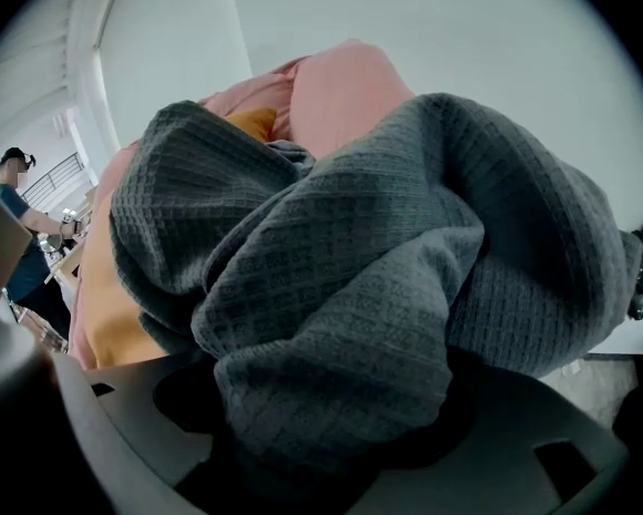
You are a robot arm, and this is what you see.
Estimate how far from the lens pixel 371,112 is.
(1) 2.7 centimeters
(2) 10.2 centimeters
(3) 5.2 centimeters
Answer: 2
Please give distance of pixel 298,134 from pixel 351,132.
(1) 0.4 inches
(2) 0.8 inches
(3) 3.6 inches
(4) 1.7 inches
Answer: 3
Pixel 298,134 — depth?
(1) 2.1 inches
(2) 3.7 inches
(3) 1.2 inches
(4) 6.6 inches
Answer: 4
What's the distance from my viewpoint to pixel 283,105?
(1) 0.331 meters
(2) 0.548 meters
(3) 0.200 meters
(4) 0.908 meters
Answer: 3
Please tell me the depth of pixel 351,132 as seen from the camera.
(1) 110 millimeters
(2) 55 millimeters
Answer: 1
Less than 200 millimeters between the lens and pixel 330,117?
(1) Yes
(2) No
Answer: 1
